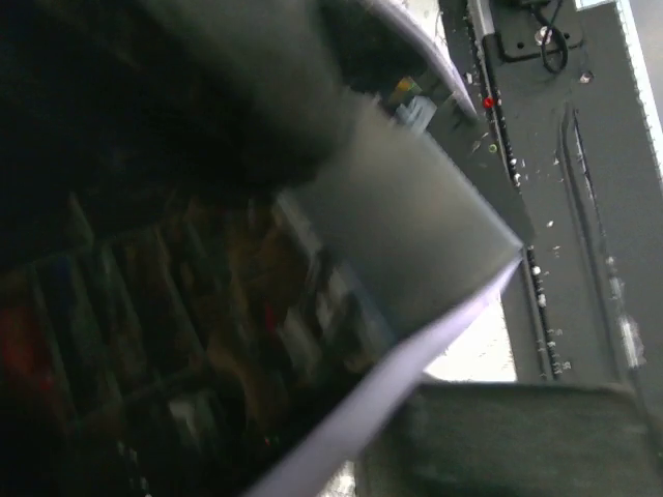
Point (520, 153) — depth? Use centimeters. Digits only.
36.2

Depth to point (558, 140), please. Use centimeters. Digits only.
35.9

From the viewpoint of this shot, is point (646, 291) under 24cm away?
nope

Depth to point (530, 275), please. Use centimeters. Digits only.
35.5

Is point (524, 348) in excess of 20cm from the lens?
yep

